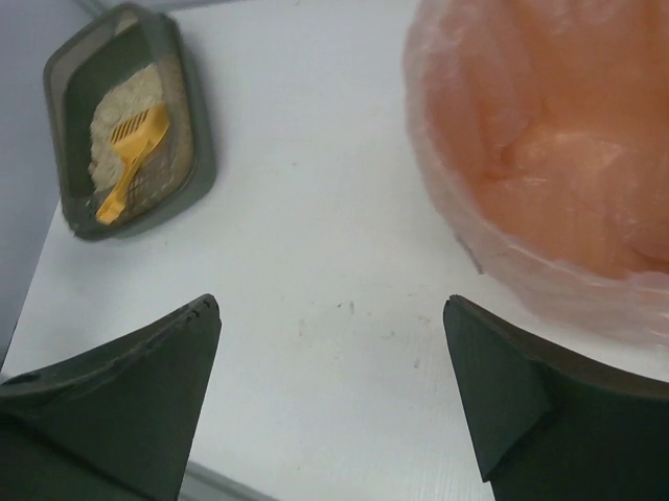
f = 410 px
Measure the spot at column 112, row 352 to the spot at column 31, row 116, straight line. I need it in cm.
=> 89.3
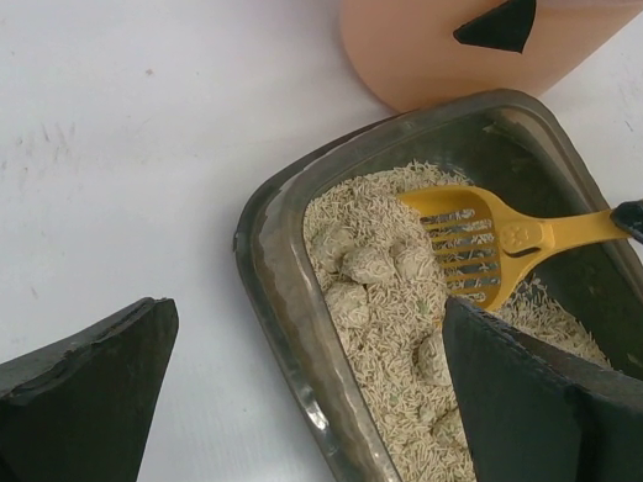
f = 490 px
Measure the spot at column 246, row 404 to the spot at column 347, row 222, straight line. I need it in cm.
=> 15.9
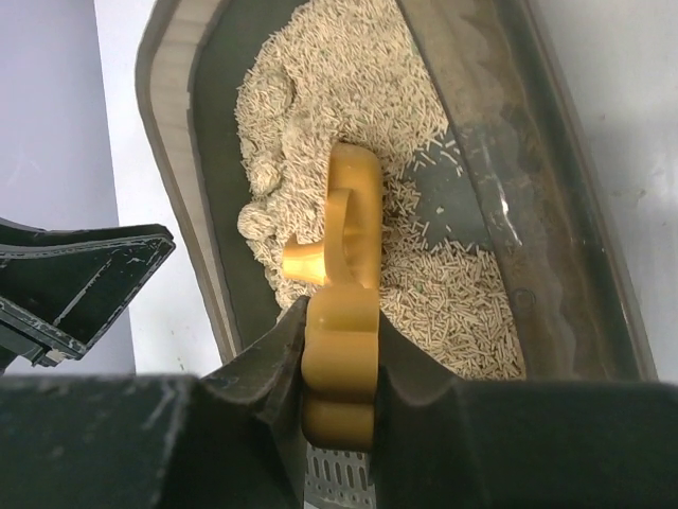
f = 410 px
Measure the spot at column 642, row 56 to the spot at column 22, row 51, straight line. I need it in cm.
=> 82.0
